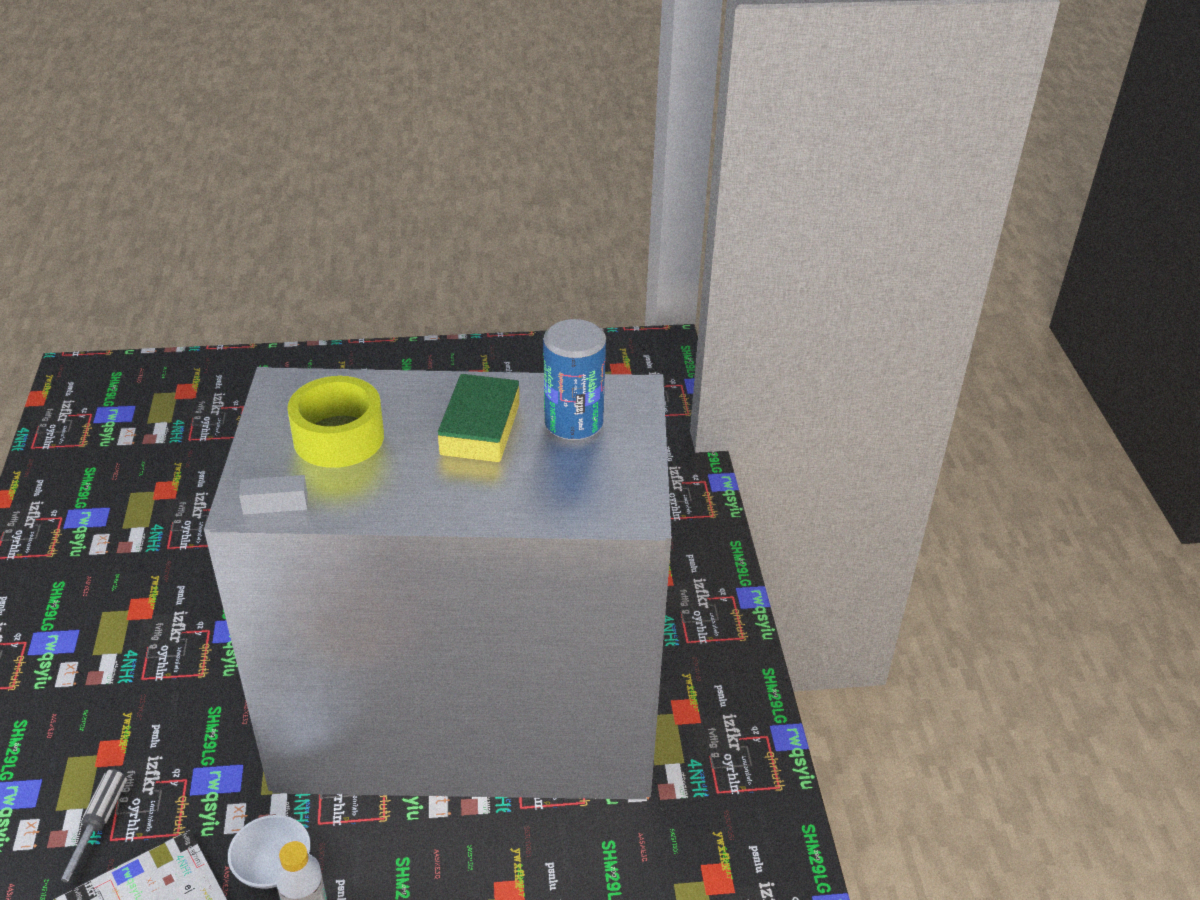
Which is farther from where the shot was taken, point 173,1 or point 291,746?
point 173,1

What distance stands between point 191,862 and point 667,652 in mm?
666

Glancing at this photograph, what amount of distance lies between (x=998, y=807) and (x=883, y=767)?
0.213 meters

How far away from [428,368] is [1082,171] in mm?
2712

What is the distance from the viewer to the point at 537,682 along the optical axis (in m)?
1.497

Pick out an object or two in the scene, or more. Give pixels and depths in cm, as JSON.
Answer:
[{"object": "bowl", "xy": [263, 848], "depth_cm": 157.9}, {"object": "can", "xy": [574, 379], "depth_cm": 140.1}]

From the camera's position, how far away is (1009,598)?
2786mm

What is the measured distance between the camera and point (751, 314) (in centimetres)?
197.2

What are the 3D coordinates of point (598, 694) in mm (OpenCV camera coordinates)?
(-2, 279, 1511)

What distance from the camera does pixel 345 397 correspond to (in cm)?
146.8

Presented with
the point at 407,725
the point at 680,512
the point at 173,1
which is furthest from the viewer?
the point at 173,1

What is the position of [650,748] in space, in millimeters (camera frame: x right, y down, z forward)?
(60, 357, 1583)

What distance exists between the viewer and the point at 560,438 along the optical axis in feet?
4.803

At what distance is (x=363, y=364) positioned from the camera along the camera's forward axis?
90.53 inches

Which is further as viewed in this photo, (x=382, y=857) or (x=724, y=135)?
(x=724, y=135)

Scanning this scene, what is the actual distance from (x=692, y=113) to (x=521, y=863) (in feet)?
4.218

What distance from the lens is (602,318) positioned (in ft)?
11.541

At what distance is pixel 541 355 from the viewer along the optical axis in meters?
2.329
